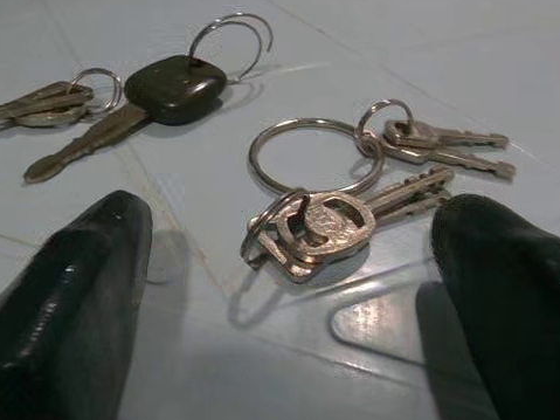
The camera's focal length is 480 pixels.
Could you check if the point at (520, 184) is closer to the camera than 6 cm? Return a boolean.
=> false
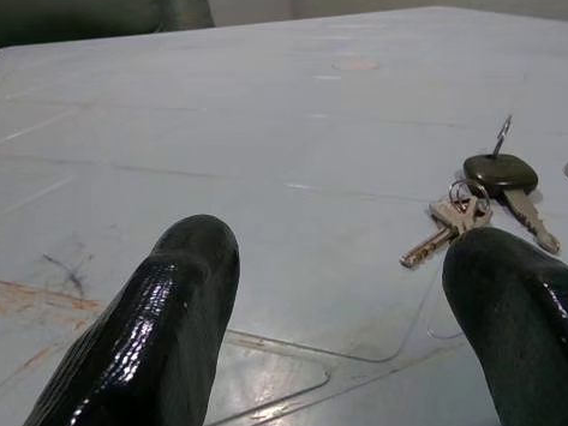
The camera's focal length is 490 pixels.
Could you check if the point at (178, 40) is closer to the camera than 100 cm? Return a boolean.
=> true
